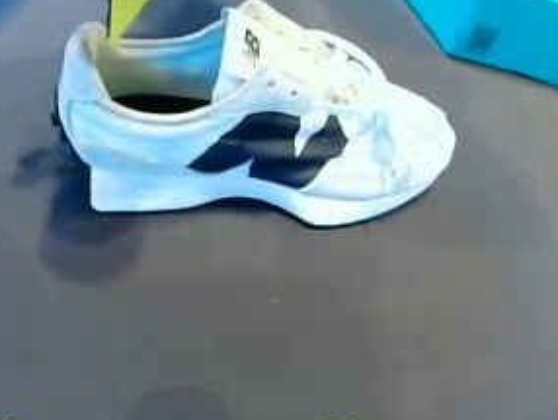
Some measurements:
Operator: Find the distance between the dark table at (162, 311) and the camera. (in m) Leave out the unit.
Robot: 0.244
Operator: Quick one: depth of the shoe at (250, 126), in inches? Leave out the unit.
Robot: 8.9
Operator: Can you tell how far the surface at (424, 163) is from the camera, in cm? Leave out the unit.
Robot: 28.7
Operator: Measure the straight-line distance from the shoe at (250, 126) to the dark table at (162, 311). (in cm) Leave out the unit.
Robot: 12.6
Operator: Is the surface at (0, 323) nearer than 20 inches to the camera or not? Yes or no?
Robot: yes
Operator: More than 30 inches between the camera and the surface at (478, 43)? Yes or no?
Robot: no
